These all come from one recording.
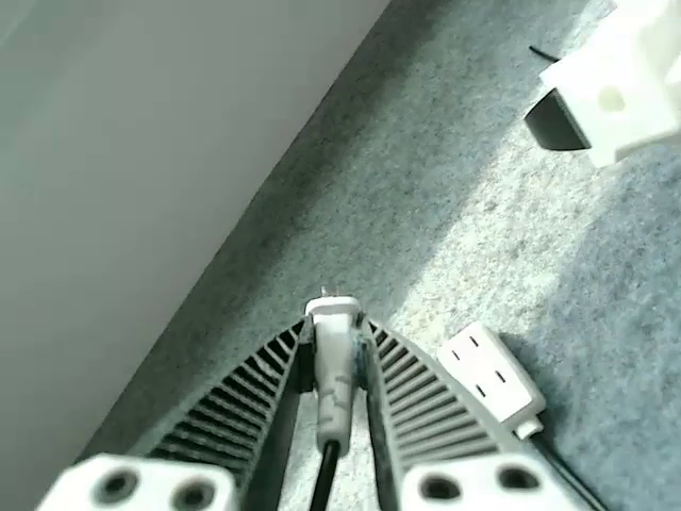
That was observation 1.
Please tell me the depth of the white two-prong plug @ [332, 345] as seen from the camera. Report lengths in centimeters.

12.8 cm

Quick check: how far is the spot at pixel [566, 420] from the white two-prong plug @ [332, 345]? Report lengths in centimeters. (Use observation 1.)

15.1 cm

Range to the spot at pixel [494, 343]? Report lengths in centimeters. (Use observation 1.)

24.2 cm

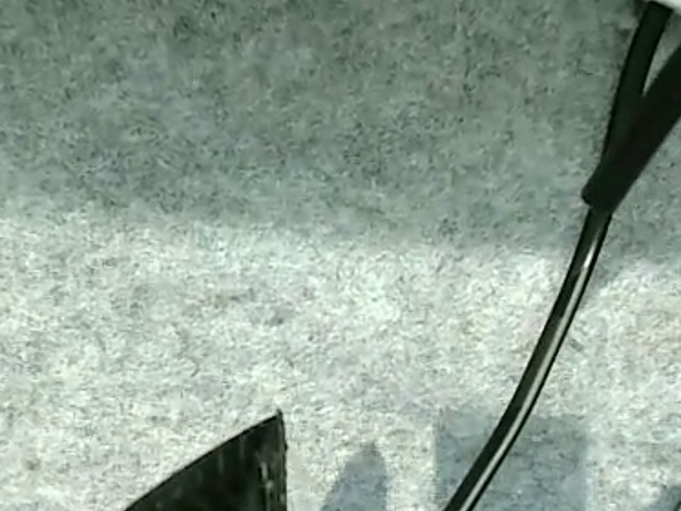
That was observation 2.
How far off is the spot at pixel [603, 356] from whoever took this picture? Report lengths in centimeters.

19.5 cm

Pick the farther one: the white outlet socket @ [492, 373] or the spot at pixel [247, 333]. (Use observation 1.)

the spot at pixel [247, 333]

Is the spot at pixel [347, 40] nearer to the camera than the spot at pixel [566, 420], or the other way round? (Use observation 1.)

the spot at pixel [566, 420]

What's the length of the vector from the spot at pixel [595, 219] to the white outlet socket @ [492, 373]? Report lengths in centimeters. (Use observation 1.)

10.3 cm

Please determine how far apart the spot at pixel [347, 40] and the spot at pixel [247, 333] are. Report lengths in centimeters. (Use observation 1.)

32.5 cm

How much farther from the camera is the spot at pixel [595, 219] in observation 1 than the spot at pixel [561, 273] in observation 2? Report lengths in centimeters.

6.8 cm

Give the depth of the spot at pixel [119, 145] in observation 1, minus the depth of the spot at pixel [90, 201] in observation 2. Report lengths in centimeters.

23.1 cm

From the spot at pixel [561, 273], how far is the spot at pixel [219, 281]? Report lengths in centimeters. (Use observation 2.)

7.8 cm

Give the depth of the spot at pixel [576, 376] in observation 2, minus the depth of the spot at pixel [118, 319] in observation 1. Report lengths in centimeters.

-26.2 cm

